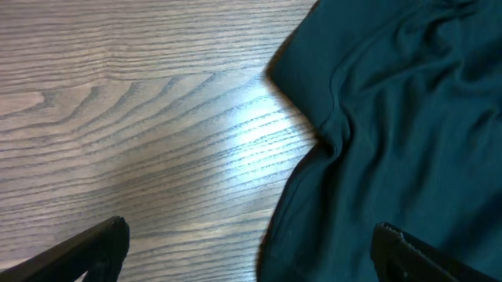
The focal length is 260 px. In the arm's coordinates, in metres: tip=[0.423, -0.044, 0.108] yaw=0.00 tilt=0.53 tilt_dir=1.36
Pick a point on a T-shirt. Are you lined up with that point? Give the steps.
T-shirt: pixel (387, 67)
Going straight down, the gripper lands at: (232, 191)
Gap right in the picture ~ 0.140 m
Gap up in the picture ~ 0.111 m
Picture right, in the arm's axes = (cos(yaw), sin(yaw)) = (cos(0.00), sin(0.00)) = (1.000, 0.000)
Picture up, in the arm's axes = (-sin(yaw), cos(yaw)) = (0.000, 1.000)
Move = gap right * picture right + gap up * picture up = 0.140 * (1.000, 0.000) + 0.111 * (0.000, 1.000) = (0.140, 0.111) m
Target = tip + move = (0.423, -0.044) + (0.140, 0.111) = (0.563, 0.067) m
Distance to move = sqrt(0.140**2 + 0.111**2) = 0.179 m
Lined up (within 0.02 m)? 0.179 >= 0.02, so no
